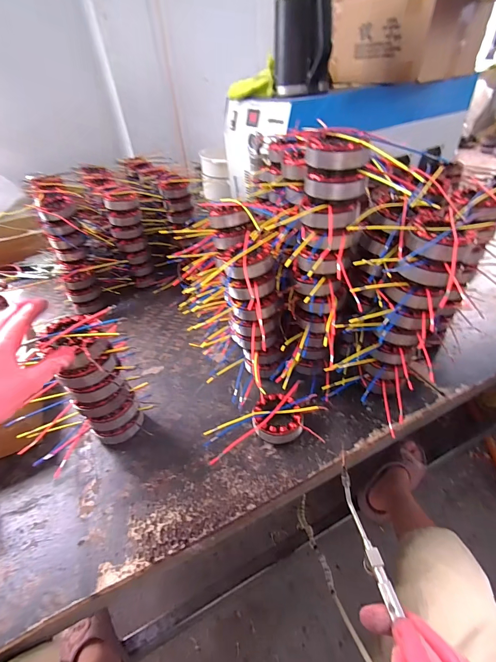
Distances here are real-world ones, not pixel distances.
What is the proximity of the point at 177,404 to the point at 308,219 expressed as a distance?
0.413 metres

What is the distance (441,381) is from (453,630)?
36.8 centimetres

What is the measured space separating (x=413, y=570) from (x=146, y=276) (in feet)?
2.966

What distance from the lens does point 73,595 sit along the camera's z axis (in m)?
0.395

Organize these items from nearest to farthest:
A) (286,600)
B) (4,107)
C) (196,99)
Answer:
(286,600), (196,99), (4,107)

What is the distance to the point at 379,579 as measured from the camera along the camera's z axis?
0.291 m

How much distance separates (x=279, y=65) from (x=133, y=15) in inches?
31.80

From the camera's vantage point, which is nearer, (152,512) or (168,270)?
(152,512)

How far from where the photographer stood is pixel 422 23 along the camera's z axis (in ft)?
2.386

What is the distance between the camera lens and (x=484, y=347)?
67.0 cm

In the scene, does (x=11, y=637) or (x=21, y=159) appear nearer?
(x=11, y=637)

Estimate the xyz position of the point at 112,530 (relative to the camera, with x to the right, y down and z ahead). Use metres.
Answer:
(-0.195, 0.286, 0.450)

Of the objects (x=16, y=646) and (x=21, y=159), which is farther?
(x=21, y=159)

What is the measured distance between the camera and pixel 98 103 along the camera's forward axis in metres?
2.127

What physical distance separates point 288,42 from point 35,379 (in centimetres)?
94.2

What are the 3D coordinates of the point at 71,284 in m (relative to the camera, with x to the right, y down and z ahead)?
(-0.458, -0.121, 0.812)

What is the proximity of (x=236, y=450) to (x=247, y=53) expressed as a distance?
167.5 cm

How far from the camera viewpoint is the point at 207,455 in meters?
0.529

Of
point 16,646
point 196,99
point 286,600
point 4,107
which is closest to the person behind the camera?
point 16,646

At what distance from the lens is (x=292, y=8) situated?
28.69 inches

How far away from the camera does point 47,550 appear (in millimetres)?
435

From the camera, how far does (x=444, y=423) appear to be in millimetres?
1096

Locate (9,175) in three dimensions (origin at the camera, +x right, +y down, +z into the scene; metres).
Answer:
(-1.328, -0.864, 1.743)
